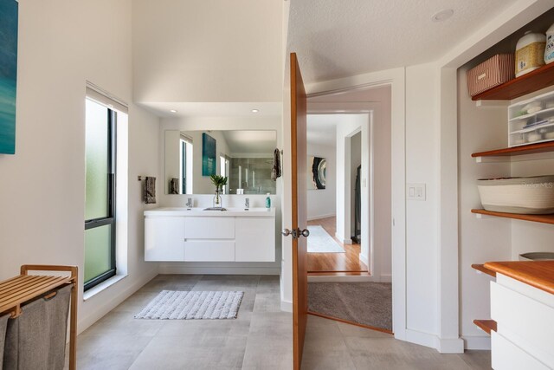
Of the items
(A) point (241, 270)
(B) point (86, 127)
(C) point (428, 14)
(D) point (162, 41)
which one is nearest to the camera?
(C) point (428, 14)

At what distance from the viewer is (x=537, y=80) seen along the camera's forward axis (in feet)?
4.62

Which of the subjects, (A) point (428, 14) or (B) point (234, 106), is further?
(B) point (234, 106)

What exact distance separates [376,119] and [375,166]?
595 mm

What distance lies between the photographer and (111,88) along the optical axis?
242 cm

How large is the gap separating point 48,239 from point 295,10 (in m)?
2.13

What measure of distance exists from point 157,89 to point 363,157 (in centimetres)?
286

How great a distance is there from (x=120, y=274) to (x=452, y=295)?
2.98 m

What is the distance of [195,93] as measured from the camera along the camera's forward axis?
9.14ft

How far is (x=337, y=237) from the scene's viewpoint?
5418mm

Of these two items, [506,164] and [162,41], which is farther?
[162,41]

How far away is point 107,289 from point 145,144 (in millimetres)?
1592

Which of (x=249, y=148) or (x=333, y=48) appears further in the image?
(x=249, y=148)

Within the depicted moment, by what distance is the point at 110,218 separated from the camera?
2613mm

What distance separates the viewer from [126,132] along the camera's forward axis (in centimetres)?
267

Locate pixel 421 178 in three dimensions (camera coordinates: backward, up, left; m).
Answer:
(-1.92, 0.05, -1.07)

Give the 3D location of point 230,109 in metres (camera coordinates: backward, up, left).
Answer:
(-3.04, 0.89, 0.55)

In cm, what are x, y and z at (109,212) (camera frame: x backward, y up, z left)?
(-263, -28, 171)

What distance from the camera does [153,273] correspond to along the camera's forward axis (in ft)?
10.8

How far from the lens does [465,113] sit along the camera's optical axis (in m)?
1.81

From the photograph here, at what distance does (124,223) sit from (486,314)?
3212mm

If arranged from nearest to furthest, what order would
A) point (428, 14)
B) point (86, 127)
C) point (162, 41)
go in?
point (428, 14), point (86, 127), point (162, 41)

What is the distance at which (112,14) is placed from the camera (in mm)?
2467
